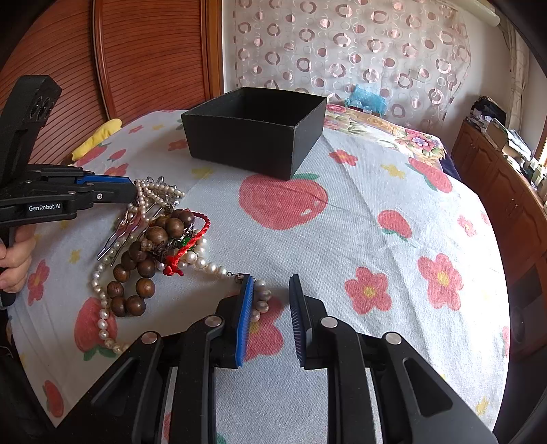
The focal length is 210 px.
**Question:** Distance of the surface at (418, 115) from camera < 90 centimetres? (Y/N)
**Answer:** N.

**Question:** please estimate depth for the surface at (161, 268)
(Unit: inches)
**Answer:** ~4.7 inches.

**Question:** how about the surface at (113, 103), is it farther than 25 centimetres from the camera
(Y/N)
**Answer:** Y.

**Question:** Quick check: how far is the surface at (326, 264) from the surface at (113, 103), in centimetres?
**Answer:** ~102.3 centimetres.

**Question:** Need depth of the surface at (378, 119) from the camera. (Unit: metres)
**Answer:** ~1.051 metres.

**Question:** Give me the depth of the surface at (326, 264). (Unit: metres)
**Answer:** ~0.140 metres.

